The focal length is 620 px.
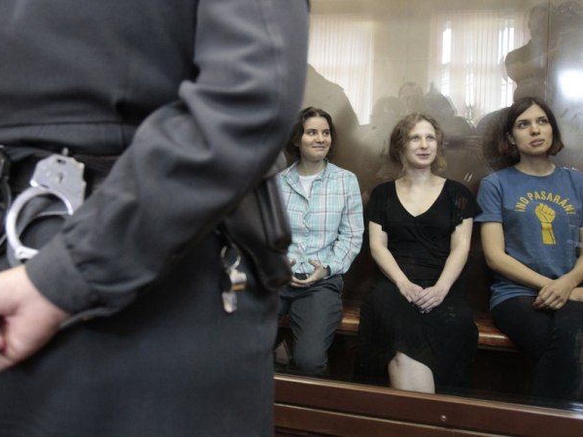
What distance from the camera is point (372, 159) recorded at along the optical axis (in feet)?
8.03

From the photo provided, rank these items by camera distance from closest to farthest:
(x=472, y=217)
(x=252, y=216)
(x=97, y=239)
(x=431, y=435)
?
(x=97, y=239) < (x=252, y=216) < (x=431, y=435) < (x=472, y=217)

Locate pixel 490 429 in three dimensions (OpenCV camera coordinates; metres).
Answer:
(0.54, 0.58, 1.71)

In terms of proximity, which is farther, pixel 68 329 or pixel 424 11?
pixel 424 11

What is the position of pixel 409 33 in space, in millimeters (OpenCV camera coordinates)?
(460, -722, 2427)

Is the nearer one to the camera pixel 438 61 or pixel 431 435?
pixel 431 435

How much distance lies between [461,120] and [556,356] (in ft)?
3.02

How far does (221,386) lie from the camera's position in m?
0.55

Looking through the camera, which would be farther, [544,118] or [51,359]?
[544,118]

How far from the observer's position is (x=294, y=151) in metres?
2.39

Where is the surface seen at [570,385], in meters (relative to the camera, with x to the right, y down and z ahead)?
(0.84, 0.50, 1.90)

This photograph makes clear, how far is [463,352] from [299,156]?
93 centimetres

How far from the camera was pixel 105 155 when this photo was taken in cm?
55

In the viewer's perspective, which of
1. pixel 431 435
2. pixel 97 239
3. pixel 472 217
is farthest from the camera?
pixel 472 217

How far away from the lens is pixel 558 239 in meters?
2.03

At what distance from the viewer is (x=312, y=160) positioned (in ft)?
7.85

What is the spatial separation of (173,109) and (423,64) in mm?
2065

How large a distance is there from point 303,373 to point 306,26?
5.25ft

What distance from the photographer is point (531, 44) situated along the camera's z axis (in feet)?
7.42

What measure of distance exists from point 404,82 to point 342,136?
0.32m

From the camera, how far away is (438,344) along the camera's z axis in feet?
6.69

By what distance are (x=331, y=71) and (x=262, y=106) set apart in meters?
2.09

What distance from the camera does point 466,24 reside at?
2.35 metres
